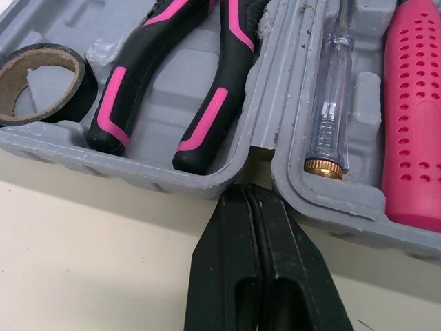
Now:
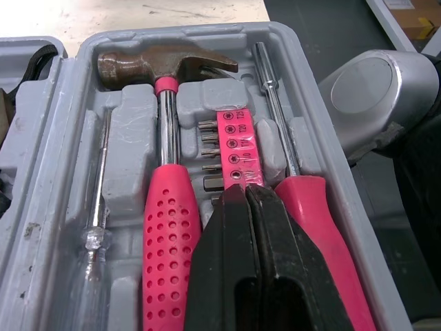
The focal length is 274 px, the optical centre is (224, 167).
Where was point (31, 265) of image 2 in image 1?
[308, 29]
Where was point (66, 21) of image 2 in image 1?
out of view
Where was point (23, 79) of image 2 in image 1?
out of view
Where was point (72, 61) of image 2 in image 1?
out of view
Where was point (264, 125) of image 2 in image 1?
out of view
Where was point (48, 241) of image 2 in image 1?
[320, 18]
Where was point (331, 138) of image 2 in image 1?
out of view
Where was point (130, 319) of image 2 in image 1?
[376, 101]
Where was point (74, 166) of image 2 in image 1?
out of view
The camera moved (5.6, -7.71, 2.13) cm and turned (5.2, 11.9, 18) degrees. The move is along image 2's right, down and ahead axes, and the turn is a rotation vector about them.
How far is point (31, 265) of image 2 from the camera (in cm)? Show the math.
Match in image 1: (308, 29)
Lens distortion: small
Without the rotation = (308, 29) rotated by (-5.2, -11.9, -18) degrees = (208, 52)
Disparity in y = 52 - 265 = -213 px
Pixels from centre = 52 - 167 = -115 px
Depth = (focal length * move down - pixels from centre * move ahead) / disparity = (274 * (-7.71) - (-115) * 2.13) / (-213) = (-2112.54 - (-244.95)) / (-213) = -1867.59 / (-213) = 8.8 cm
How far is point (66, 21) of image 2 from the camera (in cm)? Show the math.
Match in image 1: out of view, so can't triangulate
Estimated depth ≈ 19.7 cm
